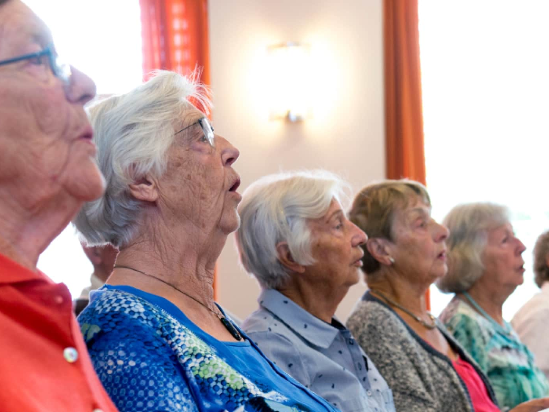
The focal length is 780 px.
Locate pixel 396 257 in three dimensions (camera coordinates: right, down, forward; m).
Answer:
(0.43, 0.18, 2.76)

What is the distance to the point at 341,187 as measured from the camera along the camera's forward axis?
245cm

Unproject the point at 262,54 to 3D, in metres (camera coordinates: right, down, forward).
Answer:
(-0.08, -0.98, 5.05)

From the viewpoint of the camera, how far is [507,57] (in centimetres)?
522

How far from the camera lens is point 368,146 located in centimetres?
509

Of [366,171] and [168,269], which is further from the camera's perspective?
[366,171]

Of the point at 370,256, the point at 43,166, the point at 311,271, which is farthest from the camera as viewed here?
the point at 370,256

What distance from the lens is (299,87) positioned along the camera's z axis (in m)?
5.03

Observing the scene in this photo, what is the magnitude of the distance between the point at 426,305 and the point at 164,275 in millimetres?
3733

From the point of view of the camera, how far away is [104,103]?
64.8 inches

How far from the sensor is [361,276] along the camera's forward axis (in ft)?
15.6

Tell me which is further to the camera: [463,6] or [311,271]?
[463,6]

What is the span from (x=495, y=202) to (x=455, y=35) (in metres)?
2.01

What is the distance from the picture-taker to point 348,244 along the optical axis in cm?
233

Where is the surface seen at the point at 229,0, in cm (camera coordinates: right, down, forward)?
(-29, -132, 505)

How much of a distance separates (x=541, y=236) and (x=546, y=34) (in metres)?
1.82

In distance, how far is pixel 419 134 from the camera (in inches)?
199

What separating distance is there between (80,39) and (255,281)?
1.92 meters

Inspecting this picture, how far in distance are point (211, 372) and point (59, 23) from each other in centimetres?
419

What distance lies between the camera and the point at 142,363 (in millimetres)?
1307

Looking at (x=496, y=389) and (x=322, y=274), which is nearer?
(x=322, y=274)

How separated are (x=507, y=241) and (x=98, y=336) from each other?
7.99 ft

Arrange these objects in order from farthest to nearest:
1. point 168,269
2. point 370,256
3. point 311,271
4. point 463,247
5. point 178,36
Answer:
1. point 178,36
2. point 463,247
3. point 370,256
4. point 311,271
5. point 168,269
